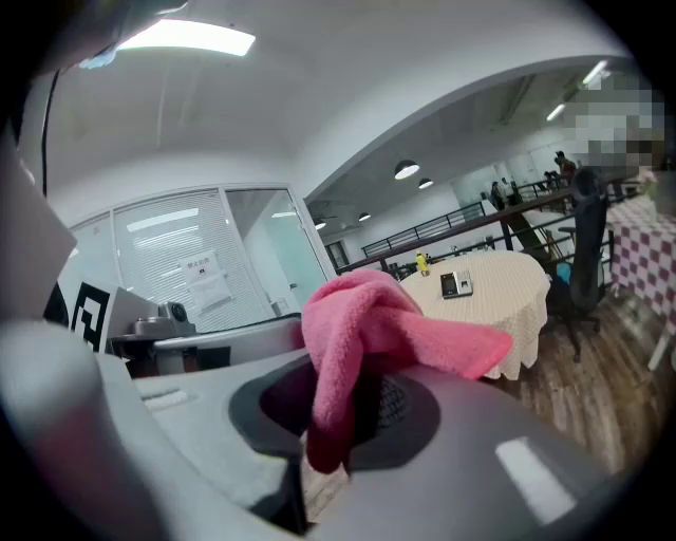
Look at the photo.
What's the range from the camera to the surface at (292, 246)? -> It's roughly 2.69 m from the lens.
From the camera, how far is the surface at (248, 323)? -> 1.49 m, roughly.
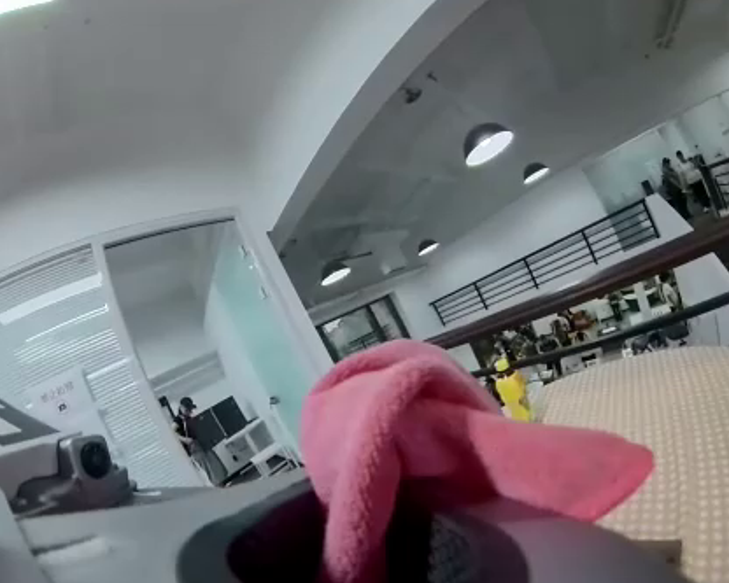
What's the range from the camera to the surface at (155, 405)? -> It's roughly 1.17 m from the lens.
From the camera, how far is the surface at (512, 196)? -> 6.28 m, roughly.
